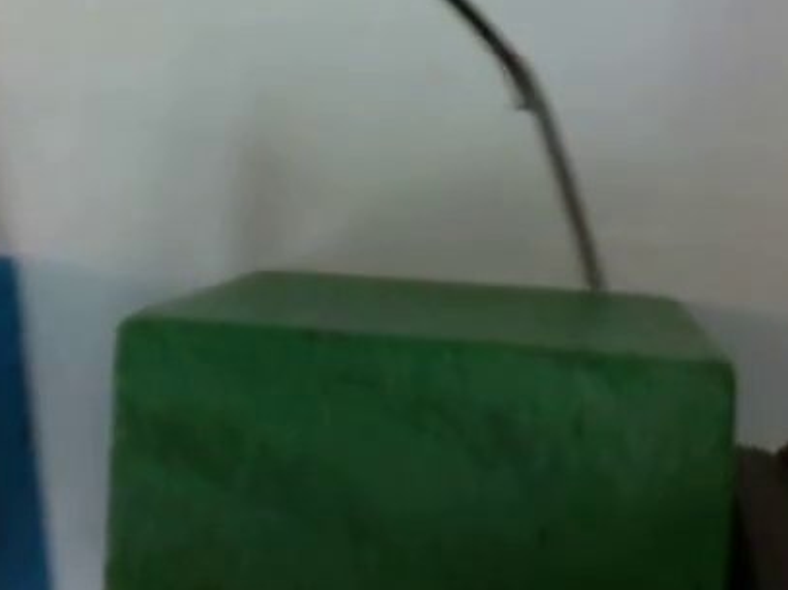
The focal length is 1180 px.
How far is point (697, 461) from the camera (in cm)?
9.1
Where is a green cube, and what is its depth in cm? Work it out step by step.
Pixel: (376, 459)
Edges: (113, 457), (732, 457)
Size in pixels = 732 − 113 = 619 px
Physical size ≈ 4.9 cm
Distance = focal length × physical size / size in pixels = 1180 × 4.9 / 619 = 9.3 cm
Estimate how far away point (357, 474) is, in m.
0.10
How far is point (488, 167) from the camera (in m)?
0.14
